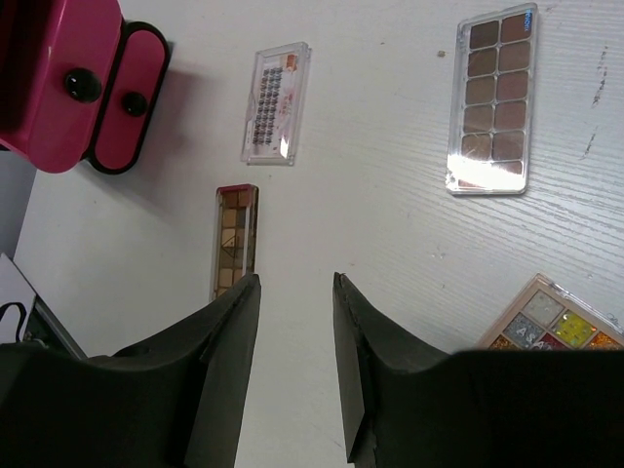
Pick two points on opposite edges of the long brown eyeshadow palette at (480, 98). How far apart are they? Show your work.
Real span ≈ 5.3 cm
Endpoints: (453, 96), (531, 102)
Apparent span = sqrt((531 - 453)^2 + (102 - 96)^2) = 78 px
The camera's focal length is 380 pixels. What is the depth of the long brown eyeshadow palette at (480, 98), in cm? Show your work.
Distance = focal length * real span / apparent span = 380 * 5.3 / 78 = 25.8 cm
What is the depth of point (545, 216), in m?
0.247
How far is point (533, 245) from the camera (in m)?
0.250
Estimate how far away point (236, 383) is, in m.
0.106
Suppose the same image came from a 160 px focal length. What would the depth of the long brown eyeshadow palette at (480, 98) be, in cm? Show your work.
Distance = focal length * real span / apparent span = 160 * 5.3 / 78 = 10.9 cm
